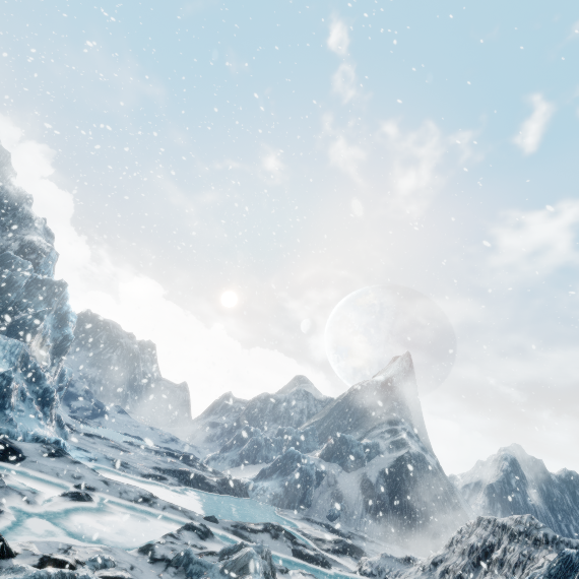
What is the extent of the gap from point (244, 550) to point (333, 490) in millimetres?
32962

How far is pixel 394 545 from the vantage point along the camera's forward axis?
32.5 m

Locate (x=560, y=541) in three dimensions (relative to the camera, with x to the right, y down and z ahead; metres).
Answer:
(12.56, 11.74, 15.14)

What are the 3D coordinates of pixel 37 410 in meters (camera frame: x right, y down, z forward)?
(-16.92, 8.21, 21.57)

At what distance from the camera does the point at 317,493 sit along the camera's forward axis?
37.3 m

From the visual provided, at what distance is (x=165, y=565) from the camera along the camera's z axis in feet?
29.0

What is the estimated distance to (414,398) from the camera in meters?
67.2

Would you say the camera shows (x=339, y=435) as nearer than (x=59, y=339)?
No

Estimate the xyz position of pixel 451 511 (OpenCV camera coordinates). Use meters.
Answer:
(18.65, 25.60, 37.41)

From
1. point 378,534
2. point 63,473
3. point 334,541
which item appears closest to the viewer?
point 63,473

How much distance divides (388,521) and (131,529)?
32.1m

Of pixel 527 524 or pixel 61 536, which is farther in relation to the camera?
pixel 527 524

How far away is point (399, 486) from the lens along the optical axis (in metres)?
38.5

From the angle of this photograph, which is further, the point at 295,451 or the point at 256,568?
the point at 295,451

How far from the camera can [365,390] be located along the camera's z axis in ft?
219

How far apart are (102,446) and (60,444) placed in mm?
10088

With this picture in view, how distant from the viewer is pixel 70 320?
4113 centimetres

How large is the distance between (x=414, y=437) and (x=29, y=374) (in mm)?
50175

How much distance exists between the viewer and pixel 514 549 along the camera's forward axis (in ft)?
51.8

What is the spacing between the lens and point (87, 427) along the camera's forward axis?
48065mm

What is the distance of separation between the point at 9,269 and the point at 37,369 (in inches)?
746

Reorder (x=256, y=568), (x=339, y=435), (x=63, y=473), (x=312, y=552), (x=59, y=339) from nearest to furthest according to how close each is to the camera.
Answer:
(x=256, y=568) → (x=63, y=473) → (x=312, y=552) → (x=59, y=339) → (x=339, y=435)

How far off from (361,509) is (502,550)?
22.8 m
